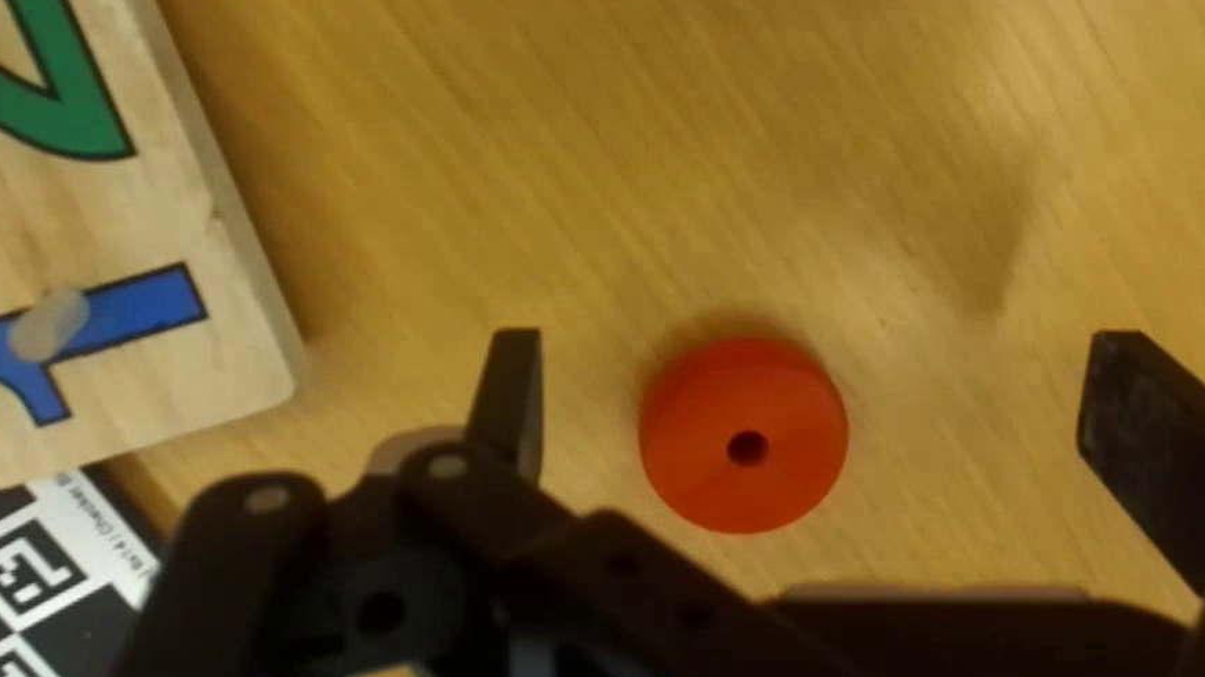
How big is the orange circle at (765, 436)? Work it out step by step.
True size ~ 3.6 cm
Opposite edges: (639, 436), (846, 436)
Size in pixels = 846 - 639 = 207 px
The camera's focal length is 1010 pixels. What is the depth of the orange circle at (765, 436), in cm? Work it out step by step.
Depth = focal length * true size / size in pixels = 1010 * 3.6 / 207 = 17.6 cm
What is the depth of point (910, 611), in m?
0.094
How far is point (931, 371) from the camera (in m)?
0.184
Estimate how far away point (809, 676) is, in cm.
7.5
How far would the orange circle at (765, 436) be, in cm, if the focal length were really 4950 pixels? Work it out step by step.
Depth = focal length * true size / size in pixels = 4950 * 3.6 / 207 = 86.1 cm
